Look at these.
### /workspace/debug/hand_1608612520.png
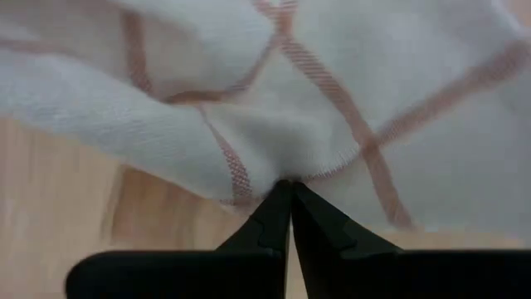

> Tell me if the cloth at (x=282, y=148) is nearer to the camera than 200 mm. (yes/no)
yes
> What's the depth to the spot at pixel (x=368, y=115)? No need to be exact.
about 108 mm
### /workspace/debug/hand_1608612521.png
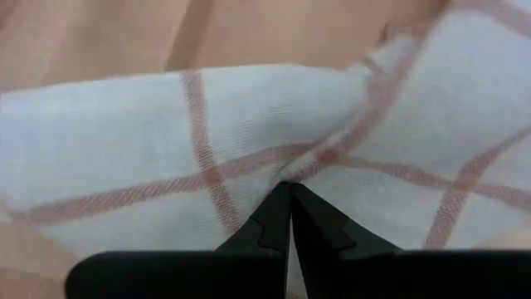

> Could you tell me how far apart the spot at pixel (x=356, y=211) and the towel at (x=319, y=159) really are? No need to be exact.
about 27 mm
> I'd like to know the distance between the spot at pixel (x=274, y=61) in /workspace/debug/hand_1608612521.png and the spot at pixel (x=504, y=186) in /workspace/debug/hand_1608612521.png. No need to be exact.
about 119 mm
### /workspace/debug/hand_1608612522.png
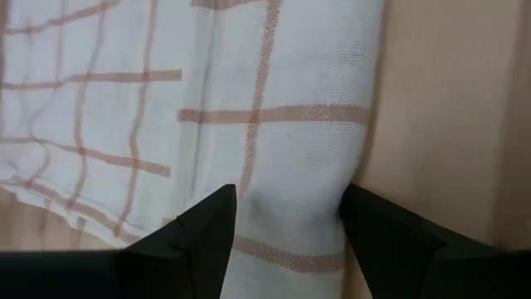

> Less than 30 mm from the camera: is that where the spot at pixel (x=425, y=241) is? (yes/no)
no
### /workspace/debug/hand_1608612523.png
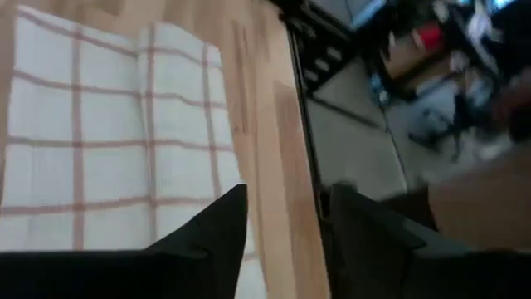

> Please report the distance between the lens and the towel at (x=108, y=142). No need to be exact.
about 250 mm
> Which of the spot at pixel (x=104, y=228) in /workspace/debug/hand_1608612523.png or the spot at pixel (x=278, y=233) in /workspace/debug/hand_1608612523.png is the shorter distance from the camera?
the spot at pixel (x=104, y=228) in /workspace/debug/hand_1608612523.png
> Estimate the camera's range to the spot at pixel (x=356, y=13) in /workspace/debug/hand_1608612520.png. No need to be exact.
about 97 mm
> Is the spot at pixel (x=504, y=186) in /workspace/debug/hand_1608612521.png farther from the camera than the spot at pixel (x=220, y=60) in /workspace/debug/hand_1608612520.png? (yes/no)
yes
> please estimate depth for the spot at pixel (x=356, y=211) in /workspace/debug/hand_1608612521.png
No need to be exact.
about 115 mm
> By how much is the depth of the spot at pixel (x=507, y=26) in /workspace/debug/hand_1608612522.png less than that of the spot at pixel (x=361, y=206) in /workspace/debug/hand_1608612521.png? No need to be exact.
31 mm
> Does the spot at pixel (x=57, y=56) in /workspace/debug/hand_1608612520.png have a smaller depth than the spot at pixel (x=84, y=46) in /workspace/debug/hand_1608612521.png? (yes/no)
yes
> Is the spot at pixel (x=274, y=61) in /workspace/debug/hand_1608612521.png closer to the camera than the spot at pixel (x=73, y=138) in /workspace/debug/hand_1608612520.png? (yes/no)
no
